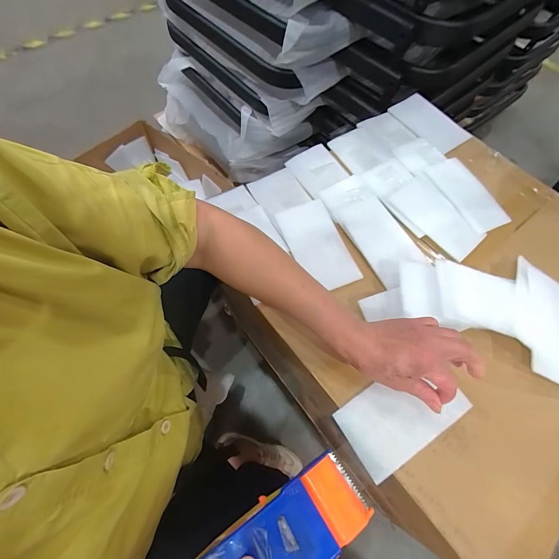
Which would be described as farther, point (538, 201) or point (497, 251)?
point (538, 201)

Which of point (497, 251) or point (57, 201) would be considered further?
point (497, 251)

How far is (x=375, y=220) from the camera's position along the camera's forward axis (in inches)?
17.17

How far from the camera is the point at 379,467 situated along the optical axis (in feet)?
1.02

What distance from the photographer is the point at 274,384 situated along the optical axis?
863mm

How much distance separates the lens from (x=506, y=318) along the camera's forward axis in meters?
0.36

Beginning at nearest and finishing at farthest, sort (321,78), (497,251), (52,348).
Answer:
(52,348)
(497,251)
(321,78)

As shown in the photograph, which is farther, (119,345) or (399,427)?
(399,427)

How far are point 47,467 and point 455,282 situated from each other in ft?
1.38

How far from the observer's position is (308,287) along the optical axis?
295mm

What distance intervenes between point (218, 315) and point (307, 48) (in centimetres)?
73.1

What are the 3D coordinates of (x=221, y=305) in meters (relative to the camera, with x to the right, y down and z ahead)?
(-0.189, 0.086, 0.962)

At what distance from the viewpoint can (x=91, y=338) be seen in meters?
0.20

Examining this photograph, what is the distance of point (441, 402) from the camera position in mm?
295

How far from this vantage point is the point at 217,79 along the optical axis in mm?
839

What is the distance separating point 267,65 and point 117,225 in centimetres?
62.4

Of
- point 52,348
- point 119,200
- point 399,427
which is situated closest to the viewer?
point 52,348

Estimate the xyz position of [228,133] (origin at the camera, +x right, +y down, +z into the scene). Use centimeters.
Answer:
(-15.5, -44.3, 88.7)

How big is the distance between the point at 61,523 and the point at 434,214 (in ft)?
1.76

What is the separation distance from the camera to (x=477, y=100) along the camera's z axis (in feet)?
3.40

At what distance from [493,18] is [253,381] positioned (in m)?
1.00

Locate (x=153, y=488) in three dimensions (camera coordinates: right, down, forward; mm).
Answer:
(-114, 188, 264)

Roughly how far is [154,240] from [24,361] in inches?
4.53
